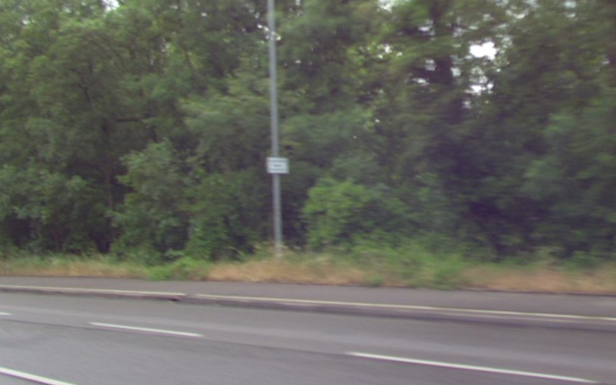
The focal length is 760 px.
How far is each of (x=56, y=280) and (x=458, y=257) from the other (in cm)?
1620

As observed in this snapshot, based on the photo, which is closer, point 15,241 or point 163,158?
point 163,158

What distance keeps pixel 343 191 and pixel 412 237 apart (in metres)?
2.27

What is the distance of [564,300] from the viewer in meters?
13.1

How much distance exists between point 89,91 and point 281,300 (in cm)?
1701

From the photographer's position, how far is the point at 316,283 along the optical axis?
1843cm

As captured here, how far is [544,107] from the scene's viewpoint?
18.0m

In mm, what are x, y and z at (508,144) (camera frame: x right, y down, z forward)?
(5193, -1210, 19084)

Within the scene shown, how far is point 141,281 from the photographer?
2347cm

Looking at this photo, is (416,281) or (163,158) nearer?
(416,281)

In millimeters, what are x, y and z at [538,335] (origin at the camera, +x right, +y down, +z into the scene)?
(3220, 1943, 10221)

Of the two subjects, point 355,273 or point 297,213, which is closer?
point 355,273

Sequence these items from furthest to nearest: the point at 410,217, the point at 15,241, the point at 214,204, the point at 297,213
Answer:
the point at 15,241 → the point at 214,204 → the point at 297,213 → the point at 410,217

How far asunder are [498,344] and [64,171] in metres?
23.4

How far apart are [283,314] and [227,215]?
34.6ft

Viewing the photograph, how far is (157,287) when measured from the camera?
2185 cm

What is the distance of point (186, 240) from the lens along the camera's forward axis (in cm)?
2577

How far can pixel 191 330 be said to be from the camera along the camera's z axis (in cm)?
1217

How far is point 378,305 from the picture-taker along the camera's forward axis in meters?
14.0

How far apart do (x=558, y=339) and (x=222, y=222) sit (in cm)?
1607

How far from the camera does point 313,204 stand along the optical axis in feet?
81.3

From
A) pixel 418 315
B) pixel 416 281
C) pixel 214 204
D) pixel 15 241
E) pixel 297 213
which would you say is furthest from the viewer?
pixel 15 241

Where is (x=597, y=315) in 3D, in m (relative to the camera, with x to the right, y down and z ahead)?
(4.40, 1.81, 11.05)
